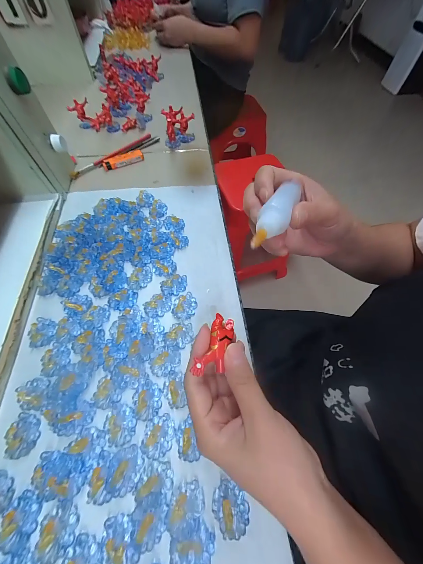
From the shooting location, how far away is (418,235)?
0.279 m

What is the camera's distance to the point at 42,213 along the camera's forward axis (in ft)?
1.171

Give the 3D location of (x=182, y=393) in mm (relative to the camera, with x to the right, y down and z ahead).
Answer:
(-32, 123, 242)

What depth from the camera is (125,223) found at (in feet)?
1.170

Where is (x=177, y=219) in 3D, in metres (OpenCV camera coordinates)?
(-0.056, -0.102, 0.359)

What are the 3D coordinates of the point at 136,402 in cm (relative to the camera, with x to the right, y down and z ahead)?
(-8.0, 12.9, 23.4)

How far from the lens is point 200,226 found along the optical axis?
361 millimetres

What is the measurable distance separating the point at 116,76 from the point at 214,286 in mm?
687

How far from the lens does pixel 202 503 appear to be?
0.643 feet

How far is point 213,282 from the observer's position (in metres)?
0.311

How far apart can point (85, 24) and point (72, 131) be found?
0.559 m

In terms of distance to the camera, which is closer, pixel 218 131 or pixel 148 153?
pixel 148 153

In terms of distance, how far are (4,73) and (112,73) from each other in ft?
1.449

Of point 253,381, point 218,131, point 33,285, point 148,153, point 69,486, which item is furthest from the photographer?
point 218,131

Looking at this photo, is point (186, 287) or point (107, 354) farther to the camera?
point (186, 287)

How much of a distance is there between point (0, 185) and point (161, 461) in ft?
1.454

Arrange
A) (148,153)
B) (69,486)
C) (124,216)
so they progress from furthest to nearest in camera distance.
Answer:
(148,153) → (124,216) → (69,486)

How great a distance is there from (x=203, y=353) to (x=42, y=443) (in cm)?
20.6

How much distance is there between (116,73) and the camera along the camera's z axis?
59.3cm

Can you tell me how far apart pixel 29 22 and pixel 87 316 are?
0.720 metres

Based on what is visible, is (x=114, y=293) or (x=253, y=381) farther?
(x=114, y=293)

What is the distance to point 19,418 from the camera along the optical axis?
0.225 m

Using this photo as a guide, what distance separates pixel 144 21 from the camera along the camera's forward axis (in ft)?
2.554
